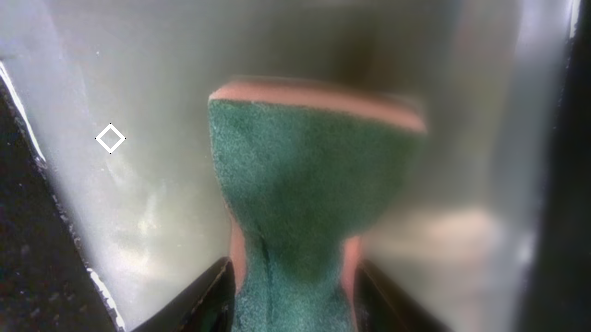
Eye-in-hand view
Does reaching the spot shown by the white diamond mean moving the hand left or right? Going by the photo, left.
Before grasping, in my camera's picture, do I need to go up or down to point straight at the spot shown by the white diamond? It's up.
